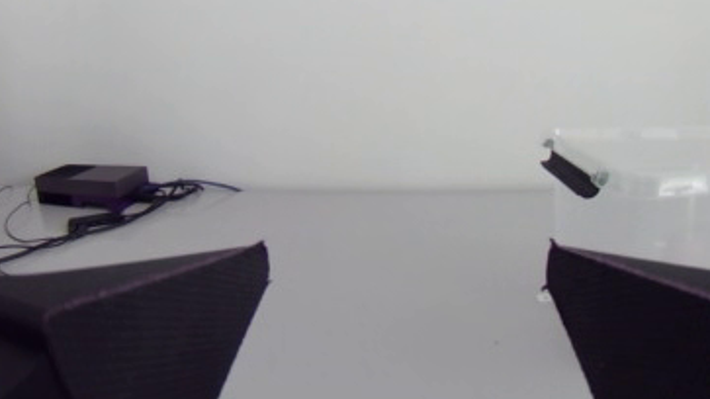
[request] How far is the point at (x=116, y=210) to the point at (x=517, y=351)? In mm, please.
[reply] approximately 694 mm
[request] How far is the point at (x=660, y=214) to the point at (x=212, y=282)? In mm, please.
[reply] approximately 270 mm
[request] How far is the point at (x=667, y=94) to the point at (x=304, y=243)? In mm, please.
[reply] approximately 725 mm
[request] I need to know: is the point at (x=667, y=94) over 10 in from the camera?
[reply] yes
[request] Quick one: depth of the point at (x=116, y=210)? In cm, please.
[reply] approximately 73.1 cm
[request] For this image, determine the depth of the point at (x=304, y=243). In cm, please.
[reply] approximately 60.9 cm
